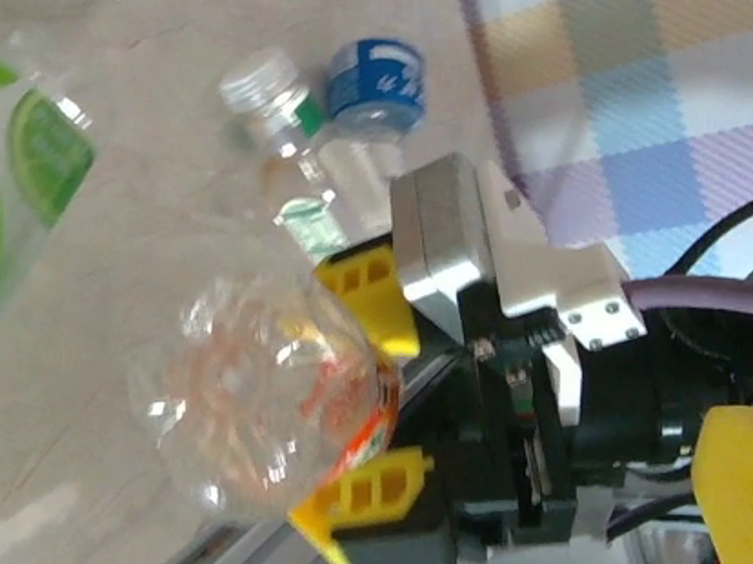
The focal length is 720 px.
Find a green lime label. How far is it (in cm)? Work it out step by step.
Position in the image: (51, 155)
Endpoints: (9, 125), (75, 191)
Apparent span = √((75 − 9)² + (191 − 125)²) = 93 px
Physical span ≈ 3.1 cm
Depth = focal length × physical span / apparent span = 720 × 3.1 / 93 = 24.0 cm
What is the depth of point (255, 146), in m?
0.421
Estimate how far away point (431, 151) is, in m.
0.607
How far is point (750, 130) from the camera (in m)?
0.681
